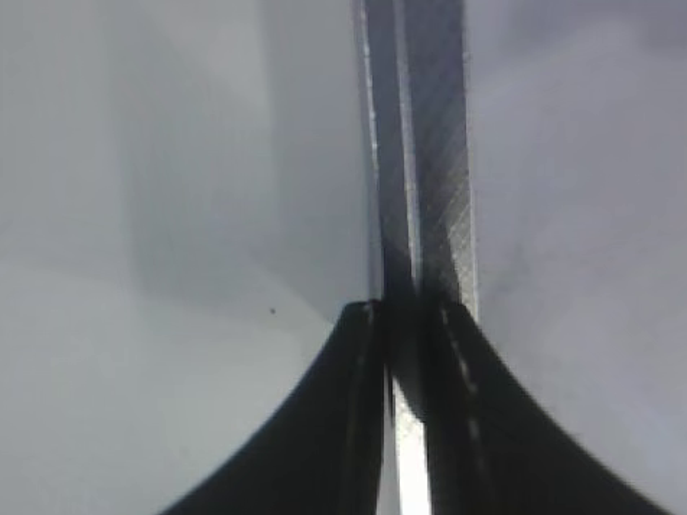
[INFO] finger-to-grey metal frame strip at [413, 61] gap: 0.053 m
